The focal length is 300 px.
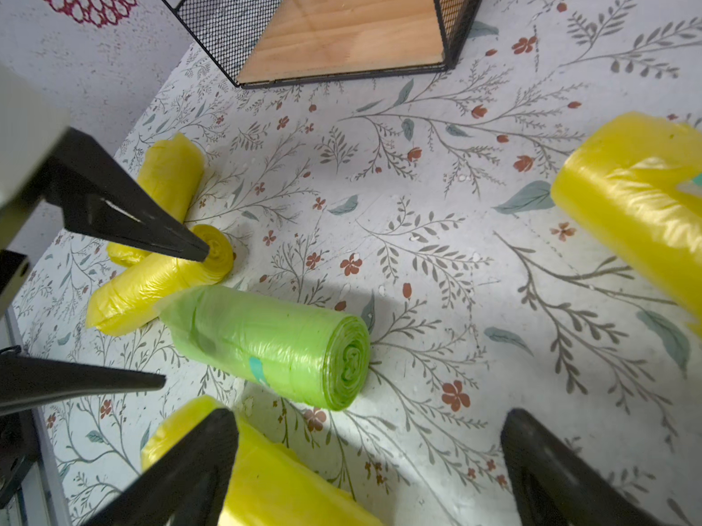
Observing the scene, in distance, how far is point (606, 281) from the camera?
0.469 ft

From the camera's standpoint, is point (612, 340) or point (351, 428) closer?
point (612, 340)

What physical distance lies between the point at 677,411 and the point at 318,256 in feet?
0.688

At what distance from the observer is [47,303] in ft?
1.484

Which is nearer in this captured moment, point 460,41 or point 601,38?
point 601,38

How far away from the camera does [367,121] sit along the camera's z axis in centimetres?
26.9

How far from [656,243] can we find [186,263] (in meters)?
0.288

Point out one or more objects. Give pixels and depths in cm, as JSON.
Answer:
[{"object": "yellow roll", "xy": [277, 486], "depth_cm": 14.6}]

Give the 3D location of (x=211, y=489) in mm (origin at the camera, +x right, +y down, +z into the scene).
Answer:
(-39, 59, 88)

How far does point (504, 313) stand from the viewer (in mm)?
160

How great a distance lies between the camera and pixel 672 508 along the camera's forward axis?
0.358ft

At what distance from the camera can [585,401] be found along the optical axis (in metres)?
0.132

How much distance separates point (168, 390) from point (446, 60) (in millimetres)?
346

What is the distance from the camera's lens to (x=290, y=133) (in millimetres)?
319

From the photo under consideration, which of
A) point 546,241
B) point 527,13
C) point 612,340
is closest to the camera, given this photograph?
point 612,340

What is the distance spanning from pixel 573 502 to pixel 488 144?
0.192m

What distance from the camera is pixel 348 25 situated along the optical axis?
1.031 ft

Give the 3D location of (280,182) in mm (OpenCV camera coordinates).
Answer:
(-69, -74, 298)
